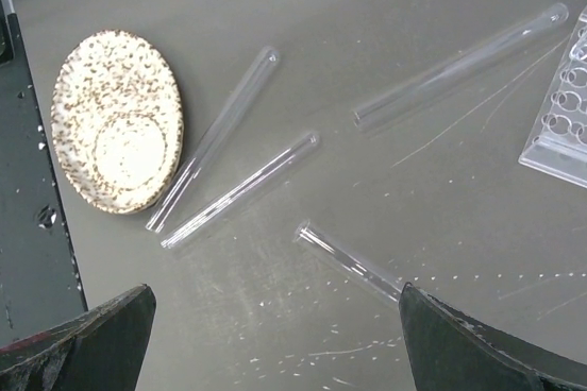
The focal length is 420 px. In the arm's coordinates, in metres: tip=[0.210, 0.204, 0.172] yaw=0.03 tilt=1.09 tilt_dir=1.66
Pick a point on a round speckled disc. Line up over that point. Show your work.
Round speckled disc: pixel (115, 111)
Spot straight below the gripper: (303, 315)
Offset right in the image ~ -0.159 m
Offset up in the image ~ 0.170 m
Image right, in the arm's axes = (cos(yaw), sin(yaw)) = (cos(0.03), sin(0.03)) = (1.000, 0.030)
Image up, in the arm's axes = (-sin(yaw), cos(yaw)) = (-0.030, 1.000)
Move = offset right * image right + offset up * image up = -0.159 * (1.000, 0.030) + 0.170 * (-0.030, 1.000) = (-0.164, 0.165) m
Target = tip + move = (0.210, 0.204) + (-0.164, 0.165) = (0.046, 0.369) m
Length of the move = sqrt((-0.164)**2 + 0.165**2) = 0.233 m
Lined up to begin with (within 0.02 m)? 0.233 >= 0.02, so no
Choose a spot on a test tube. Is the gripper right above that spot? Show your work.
Test tube: pixel (264, 65)
Spot straight below the gripper: (303, 315)
Offset right in the image ~ -0.032 m
Offset up in the image ~ 0.206 m
Image right, in the arm's axes = (cos(yaw), sin(yaw)) = (cos(0.03), sin(0.03)) = (1.000, 0.030)
Image up, in the arm's axes = (-sin(yaw), cos(yaw)) = (-0.030, 1.000)
Move = offset right * image right + offset up * image up = -0.032 * (1.000, 0.030) + 0.206 * (-0.030, 1.000) = (-0.038, 0.205) m
Target = tip + move = (0.210, 0.204) + (-0.038, 0.205) = (0.172, 0.409) m
Length of the move = sqrt((-0.038)**2 + 0.205**2) = 0.208 m
Lined up (within 0.02 m)? 0.208 >= 0.02, so no
